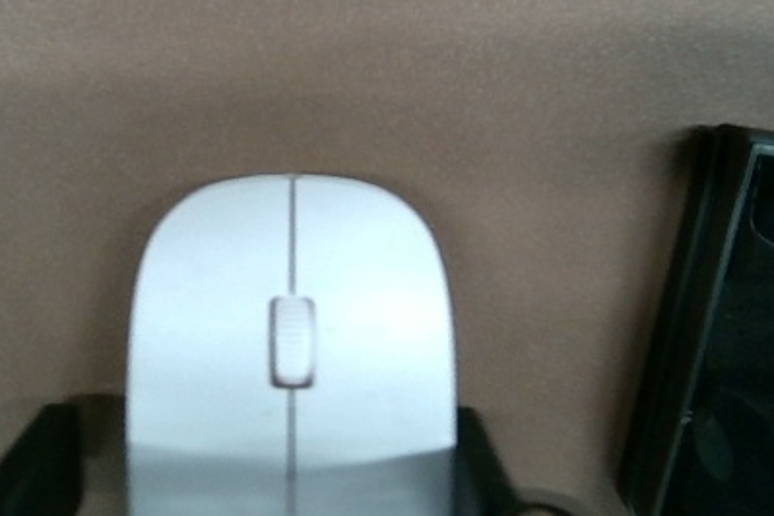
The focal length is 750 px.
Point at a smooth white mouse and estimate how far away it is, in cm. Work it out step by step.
Pixel: (293, 359)
Edge pixels: (129, 405), (454, 405)
Span in pixels = 454 - 129 = 325 px
Real span ~ 5.3 cm
Distance from the camera = focal length * real span / span in pixels = 750 * 5.3 / 325 = 12.2 cm
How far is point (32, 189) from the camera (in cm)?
14.0
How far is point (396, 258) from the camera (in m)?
0.123
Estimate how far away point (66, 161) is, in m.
0.139
